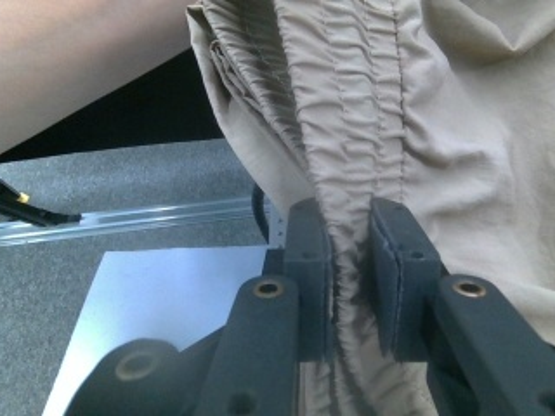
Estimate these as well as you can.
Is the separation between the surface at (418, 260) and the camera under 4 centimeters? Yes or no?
No.

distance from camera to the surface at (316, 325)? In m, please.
0.073

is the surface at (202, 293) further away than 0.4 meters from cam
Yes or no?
No.

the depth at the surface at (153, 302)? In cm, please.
22.4

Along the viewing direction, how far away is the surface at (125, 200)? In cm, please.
126.9

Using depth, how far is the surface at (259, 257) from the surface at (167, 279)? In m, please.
0.056

